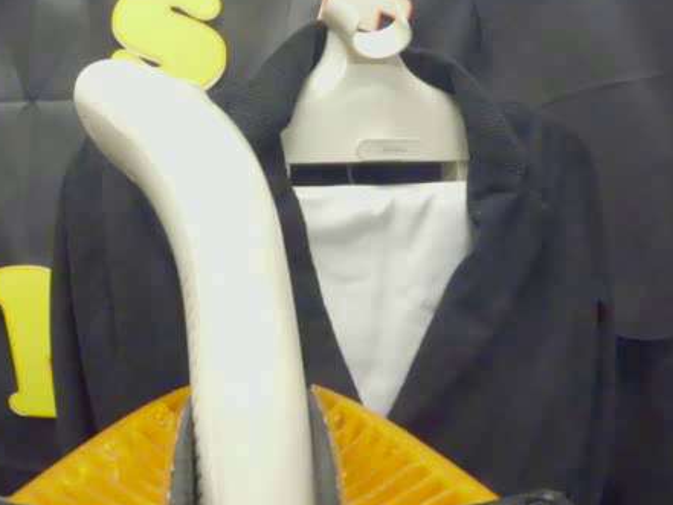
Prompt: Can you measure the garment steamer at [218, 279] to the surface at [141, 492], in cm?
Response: It's about 6.0 cm.

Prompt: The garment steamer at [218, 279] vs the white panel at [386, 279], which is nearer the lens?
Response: That would be the garment steamer.

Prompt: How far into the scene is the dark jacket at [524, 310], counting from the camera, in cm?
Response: Approximately 31.2 cm.

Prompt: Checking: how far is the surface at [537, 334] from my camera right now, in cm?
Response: Somewhere near 31.4 cm.

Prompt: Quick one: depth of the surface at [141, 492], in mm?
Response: It's about 85 mm away.

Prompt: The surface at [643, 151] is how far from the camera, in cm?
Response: Estimated at 54.3 cm.

